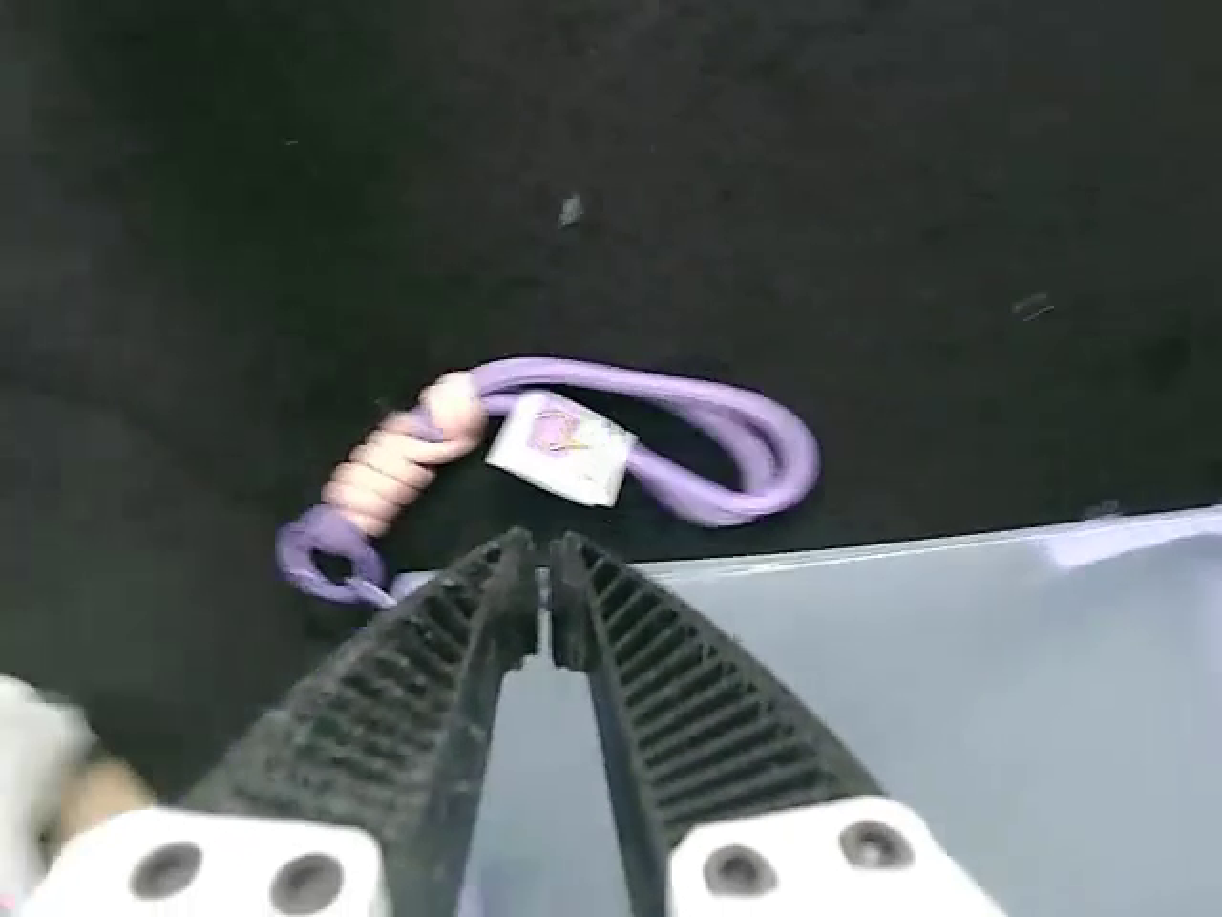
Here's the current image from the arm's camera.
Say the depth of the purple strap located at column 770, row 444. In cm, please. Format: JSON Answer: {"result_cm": 24.0}
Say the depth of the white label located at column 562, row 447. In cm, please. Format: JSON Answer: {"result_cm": 22.7}
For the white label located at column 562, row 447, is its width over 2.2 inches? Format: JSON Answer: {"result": false}
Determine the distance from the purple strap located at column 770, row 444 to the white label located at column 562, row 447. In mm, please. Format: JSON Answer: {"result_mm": 59}
